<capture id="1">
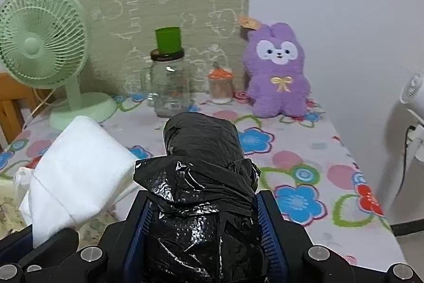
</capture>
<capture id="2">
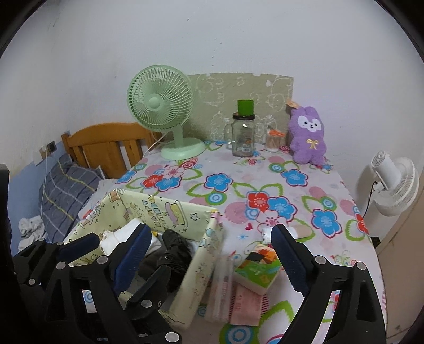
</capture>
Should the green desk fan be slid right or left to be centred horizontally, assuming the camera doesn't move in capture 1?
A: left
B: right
B: right
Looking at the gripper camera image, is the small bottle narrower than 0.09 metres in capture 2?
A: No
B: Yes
B: Yes
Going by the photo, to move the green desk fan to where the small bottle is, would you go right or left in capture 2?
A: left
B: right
B: right
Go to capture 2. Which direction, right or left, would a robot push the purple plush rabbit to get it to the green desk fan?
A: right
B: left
B: left
